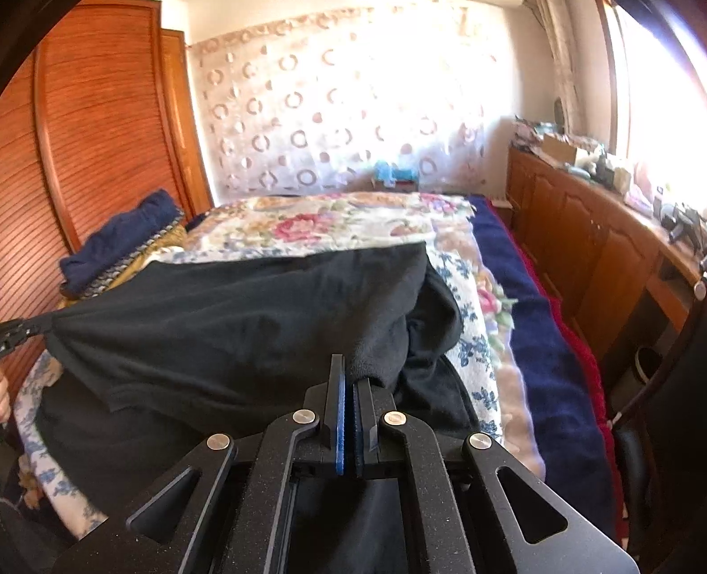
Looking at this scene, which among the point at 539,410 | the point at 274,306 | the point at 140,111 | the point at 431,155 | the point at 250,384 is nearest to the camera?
the point at 250,384

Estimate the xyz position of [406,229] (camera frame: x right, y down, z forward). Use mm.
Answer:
(208, -225, 1055)

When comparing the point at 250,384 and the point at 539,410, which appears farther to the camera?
the point at 539,410

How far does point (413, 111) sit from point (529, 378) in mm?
1834

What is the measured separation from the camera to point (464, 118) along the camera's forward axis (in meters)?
1.562

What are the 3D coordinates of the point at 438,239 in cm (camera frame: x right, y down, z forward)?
(31.1, -17.5, 96.8)

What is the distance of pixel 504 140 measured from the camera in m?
1.631

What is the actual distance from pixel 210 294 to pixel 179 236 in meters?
0.296

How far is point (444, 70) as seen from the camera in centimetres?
137.7

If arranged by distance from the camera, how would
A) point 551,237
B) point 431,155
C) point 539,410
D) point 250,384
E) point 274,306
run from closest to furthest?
point 250,384 → point 274,306 → point 539,410 → point 551,237 → point 431,155

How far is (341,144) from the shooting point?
1.841m

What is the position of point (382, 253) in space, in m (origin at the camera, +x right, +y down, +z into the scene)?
(0.038, -0.044, 0.357)

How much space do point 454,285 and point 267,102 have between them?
2.077 metres

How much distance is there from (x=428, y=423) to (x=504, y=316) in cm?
56.1

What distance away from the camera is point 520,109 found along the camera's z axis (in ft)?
4.752

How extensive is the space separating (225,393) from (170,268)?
29.8 centimetres

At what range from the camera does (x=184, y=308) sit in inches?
11.02

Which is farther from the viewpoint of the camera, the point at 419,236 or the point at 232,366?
the point at 419,236

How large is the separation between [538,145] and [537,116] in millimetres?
490

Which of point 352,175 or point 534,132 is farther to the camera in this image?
point 352,175

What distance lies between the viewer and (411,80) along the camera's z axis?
147.5cm

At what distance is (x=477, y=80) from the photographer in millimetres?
1376

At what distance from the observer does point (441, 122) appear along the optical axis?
1.623 metres
